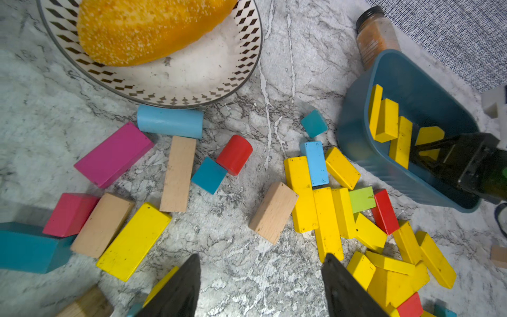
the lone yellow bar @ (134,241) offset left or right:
11.6cm left.
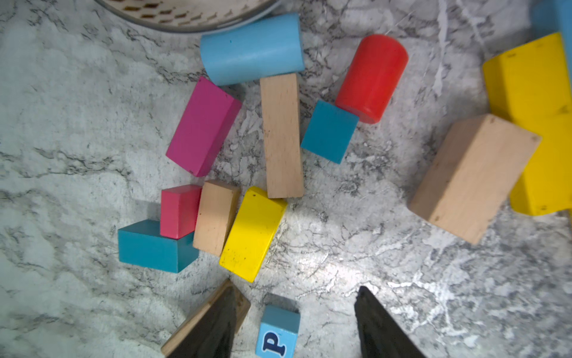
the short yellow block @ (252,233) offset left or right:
2.8cm left.
